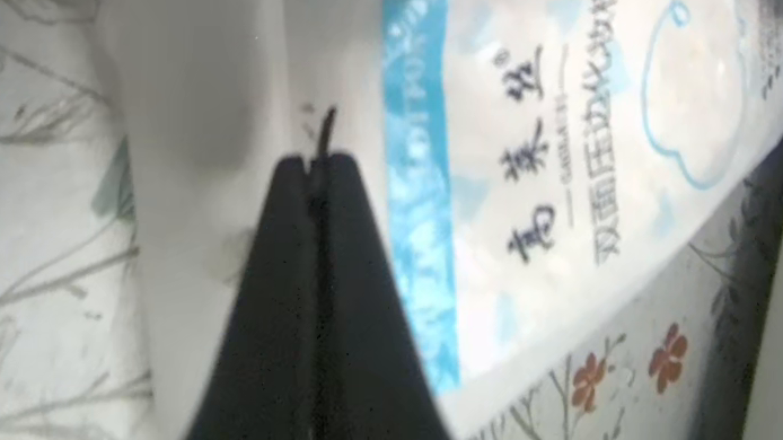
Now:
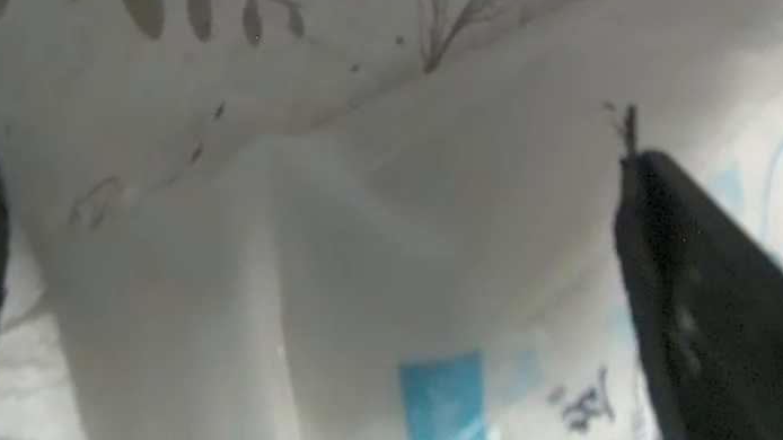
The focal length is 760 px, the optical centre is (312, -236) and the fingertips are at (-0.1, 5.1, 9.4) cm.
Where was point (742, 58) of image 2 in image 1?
out of view
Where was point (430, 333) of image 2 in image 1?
out of view
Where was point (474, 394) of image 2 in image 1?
[439, 28]
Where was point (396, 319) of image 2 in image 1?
out of view
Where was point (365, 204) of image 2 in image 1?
out of view
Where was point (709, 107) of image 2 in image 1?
out of view
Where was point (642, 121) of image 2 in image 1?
out of view
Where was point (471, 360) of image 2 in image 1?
out of view
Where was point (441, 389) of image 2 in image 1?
[413, 22]
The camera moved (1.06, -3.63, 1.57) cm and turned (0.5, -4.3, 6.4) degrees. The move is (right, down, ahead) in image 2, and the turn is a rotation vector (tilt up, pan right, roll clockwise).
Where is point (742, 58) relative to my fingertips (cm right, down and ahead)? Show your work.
Same point in image 1: out of view, so can't triangulate
Depth ≈ 12.3 cm
Right of the camera ≈ 7.0 cm
Down from the camera ≈ 4.4 cm
Offset = (right, down, depth) - fingertips = (7.0, 4.4, 12.3) - (-0.1, 5.1, 9.4) = (7.1, -0.7, 2.9) cm
Between the fingers? no
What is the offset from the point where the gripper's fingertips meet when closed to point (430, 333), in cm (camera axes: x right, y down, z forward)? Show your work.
Same point in image 1: out of view, so can't triangulate
Depth ≈ 9.1 cm
Right of the camera ≈ 1.4 cm
Down from the camera ≈ 6.4 cm
Offset = (right, down, depth) - fingertips = (1.4, 6.4, 9.1) - (-0.1, 5.1, 9.4) = (1.5, 1.3, -0.3) cm
Between the fingers? maybe
